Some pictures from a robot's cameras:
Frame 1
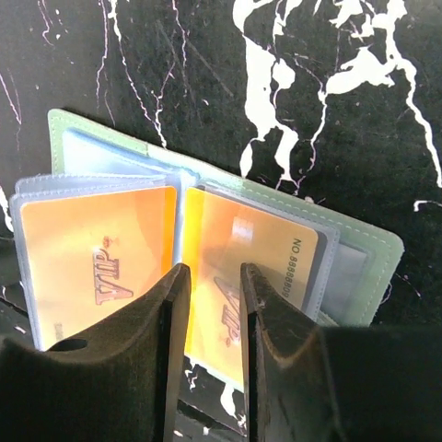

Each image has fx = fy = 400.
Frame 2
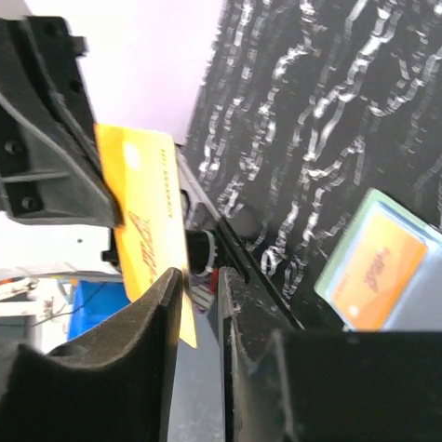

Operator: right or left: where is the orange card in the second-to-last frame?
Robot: Left.
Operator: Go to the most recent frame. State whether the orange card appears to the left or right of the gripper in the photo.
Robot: Right.
